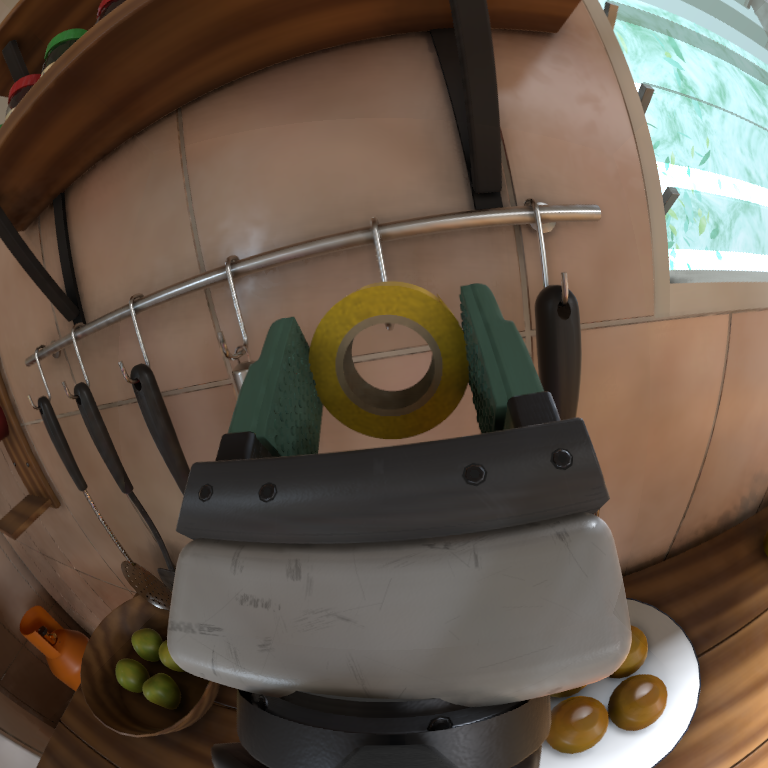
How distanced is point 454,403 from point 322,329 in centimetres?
5.8

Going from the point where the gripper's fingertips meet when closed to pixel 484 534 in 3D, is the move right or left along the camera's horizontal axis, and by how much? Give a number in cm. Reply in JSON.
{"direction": "right", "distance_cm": 1.8}

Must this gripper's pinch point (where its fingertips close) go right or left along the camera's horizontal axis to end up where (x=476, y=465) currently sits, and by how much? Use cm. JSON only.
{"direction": "right", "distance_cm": 1.7}

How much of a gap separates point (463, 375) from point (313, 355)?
58mm

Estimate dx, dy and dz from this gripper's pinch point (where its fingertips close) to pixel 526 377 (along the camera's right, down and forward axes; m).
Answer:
(0.036, 0.016, -0.050)

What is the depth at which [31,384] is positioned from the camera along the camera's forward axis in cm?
31.0

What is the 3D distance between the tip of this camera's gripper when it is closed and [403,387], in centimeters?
14.1

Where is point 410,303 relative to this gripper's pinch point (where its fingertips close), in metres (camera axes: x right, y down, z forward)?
(0.009, -0.011, -0.013)

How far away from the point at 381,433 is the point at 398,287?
5.9 centimetres

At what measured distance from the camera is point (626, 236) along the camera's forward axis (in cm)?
20.7

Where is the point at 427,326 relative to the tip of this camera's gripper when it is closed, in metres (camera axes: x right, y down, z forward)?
(0.015, -0.003, -0.010)

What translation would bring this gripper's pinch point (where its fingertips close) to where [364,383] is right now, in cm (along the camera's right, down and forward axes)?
(-0.9, 1.8, 1.8)

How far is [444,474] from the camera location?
63 mm

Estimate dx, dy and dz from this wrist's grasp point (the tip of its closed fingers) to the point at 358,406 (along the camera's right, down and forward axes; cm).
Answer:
(-1.0, 2.7, 0.4)

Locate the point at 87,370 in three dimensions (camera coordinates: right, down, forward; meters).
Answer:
(-0.347, -0.016, 0.289)

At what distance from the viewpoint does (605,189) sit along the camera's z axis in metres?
0.195

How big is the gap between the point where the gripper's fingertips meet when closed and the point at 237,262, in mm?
138

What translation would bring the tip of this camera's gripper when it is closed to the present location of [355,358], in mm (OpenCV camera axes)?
(-23, -2, 134)

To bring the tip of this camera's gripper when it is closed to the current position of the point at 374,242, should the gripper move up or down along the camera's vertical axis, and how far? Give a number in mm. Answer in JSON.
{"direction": "up", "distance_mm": 66}

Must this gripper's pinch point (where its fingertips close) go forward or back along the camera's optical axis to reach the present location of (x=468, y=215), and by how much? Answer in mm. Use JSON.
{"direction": "forward", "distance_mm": 52}
